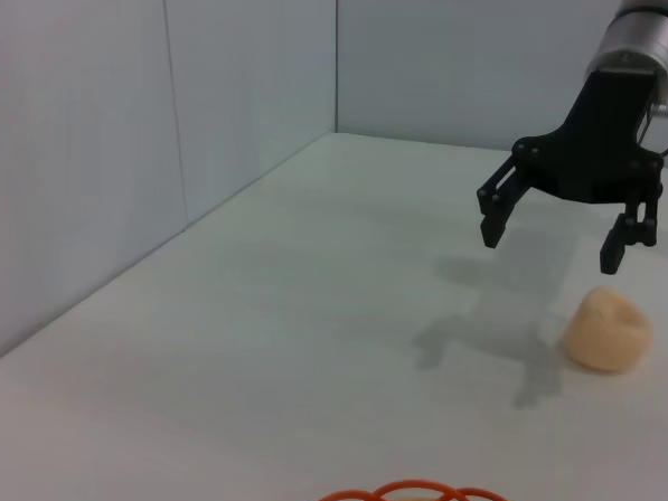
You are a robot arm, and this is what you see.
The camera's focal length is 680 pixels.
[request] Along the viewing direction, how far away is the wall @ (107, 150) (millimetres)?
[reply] The depth is 563 mm.
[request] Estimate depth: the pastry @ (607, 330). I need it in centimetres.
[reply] Depth: 46.7 cm.
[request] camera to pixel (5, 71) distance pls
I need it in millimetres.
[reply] Pixel (5, 71) sits about 471 mm away.
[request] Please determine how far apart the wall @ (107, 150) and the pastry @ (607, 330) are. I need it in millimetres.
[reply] Roughly 407 mm.
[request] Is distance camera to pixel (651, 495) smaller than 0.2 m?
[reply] No.
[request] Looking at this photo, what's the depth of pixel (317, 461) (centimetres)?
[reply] Depth: 39.8 cm.
